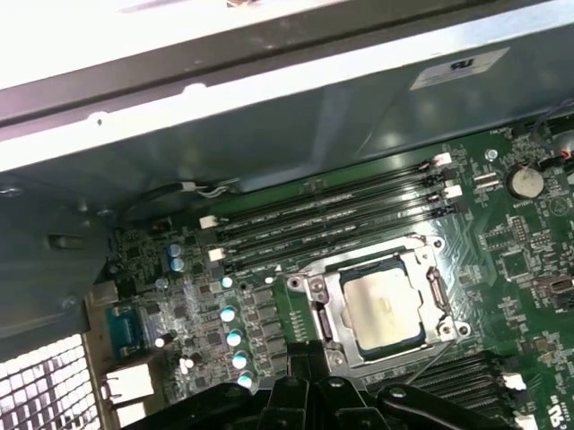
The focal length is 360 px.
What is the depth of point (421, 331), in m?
0.215
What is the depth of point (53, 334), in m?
0.166
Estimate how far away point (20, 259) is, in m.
0.125
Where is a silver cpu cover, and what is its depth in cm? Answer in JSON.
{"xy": [378, 297], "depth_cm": 21.5}
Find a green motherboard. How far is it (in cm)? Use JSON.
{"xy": [206, 277], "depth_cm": 22.5}
